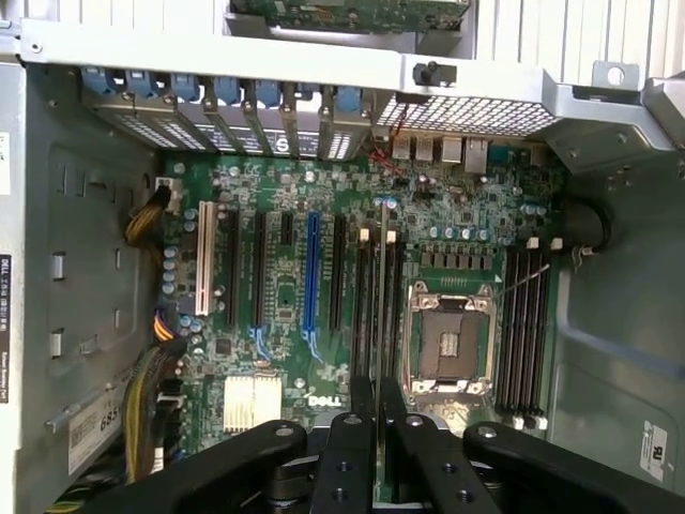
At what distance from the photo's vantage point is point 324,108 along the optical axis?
22.1cm

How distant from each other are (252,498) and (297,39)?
1.132 ft

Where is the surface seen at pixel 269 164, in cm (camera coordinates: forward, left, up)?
(33.1, 5.7, 7.7)

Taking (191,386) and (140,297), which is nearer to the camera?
(140,297)

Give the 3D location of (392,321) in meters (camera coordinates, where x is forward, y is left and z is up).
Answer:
(0.341, -0.041, -0.048)

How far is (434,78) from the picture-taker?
0.610 ft

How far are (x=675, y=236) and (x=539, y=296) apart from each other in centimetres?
12.3

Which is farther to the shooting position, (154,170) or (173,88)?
(154,170)

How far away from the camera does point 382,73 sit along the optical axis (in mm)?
184

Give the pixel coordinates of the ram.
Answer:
(382, 289)

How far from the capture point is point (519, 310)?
0.348 m

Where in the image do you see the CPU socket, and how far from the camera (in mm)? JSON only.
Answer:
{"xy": [450, 342], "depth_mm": 347}

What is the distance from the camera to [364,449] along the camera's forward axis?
0.094m

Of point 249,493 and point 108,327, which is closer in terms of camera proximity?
point 249,493

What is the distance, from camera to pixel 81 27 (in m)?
0.171

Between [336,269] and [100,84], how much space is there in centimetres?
19.3

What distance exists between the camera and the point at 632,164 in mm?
251

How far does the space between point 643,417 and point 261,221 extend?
0.287 metres

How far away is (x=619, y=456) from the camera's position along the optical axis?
10.91 inches
